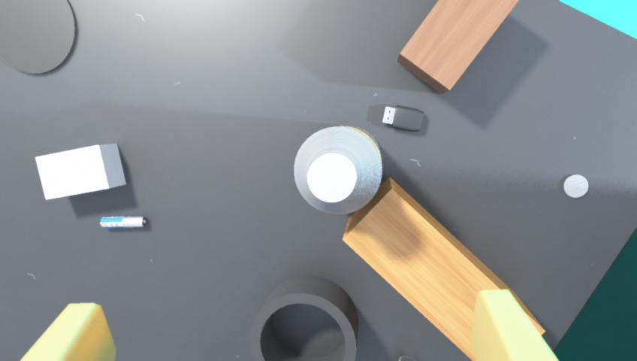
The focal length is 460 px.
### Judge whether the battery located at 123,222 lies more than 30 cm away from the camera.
Yep.

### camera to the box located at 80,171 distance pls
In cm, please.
About 42.4 cm.

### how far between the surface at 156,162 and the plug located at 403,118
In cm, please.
About 24.1 cm.

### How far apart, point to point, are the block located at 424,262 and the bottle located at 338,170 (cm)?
About 11.5 cm.

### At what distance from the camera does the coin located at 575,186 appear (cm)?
About 39.7 cm.

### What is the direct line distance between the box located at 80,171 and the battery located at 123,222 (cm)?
About 6.2 cm.

